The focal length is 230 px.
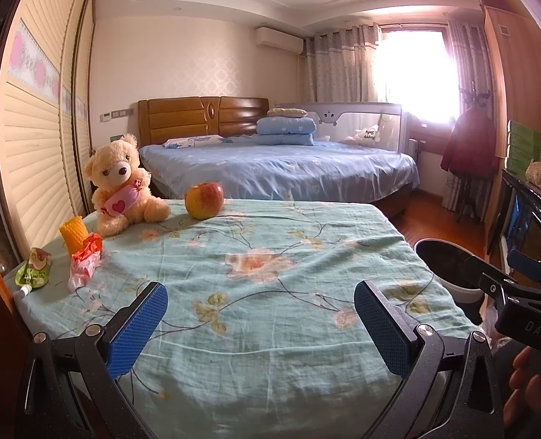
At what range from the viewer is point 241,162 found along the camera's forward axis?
77.5 cm

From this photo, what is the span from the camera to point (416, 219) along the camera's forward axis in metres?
1.687

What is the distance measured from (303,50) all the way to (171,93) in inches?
88.09

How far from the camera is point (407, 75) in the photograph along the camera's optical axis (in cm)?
200.9

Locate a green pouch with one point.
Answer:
(33, 272)

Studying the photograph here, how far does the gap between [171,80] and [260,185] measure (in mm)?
2340

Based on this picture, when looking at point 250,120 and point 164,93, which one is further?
point 250,120

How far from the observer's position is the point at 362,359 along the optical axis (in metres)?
0.182

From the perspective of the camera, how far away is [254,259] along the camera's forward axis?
0.358 meters

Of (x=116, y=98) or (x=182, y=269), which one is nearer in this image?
(x=182, y=269)

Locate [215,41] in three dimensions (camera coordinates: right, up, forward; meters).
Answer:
(-0.680, 2.330, 2.231)

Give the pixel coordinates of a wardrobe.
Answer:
[32,142]

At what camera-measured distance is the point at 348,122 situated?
7.054ft

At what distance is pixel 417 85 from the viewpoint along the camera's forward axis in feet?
6.418

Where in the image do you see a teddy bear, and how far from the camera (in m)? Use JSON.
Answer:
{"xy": [122, 186], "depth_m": 0.408}

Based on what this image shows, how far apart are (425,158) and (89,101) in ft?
12.646

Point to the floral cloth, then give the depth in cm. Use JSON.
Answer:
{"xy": [256, 270], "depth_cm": 33.3}

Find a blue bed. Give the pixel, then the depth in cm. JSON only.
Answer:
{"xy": [278, 168], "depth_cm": 79.5}

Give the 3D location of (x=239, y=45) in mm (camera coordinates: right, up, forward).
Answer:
(-400, 2402, 2430)

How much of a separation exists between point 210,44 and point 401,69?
8.082 feet

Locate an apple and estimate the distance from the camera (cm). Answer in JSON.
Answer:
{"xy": [204, 200], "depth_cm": 47.6}

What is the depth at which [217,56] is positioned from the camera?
2320mm

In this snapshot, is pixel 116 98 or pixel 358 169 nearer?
pixel 358 169
